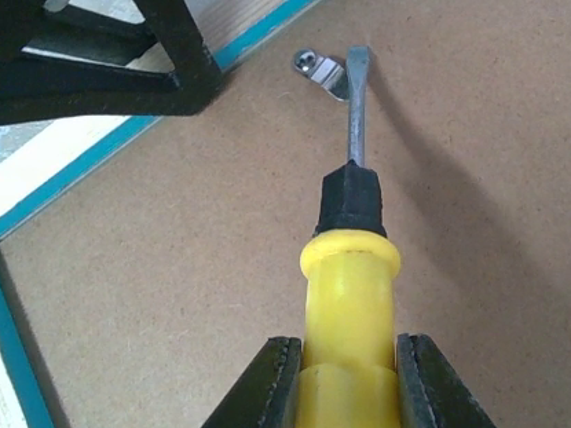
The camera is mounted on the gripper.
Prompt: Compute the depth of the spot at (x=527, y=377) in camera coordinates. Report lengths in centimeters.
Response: 12.1 centimeters

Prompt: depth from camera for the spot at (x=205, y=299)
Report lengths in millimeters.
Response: 152 millimeters

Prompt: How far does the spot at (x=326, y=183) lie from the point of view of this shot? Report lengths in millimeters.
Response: 111 millimeters

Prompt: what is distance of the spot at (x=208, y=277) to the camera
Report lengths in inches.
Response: 6.0 inches

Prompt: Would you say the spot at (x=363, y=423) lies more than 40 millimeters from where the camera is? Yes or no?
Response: yes

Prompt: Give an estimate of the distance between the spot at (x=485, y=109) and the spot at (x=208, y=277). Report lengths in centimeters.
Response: 8.7 centimeters

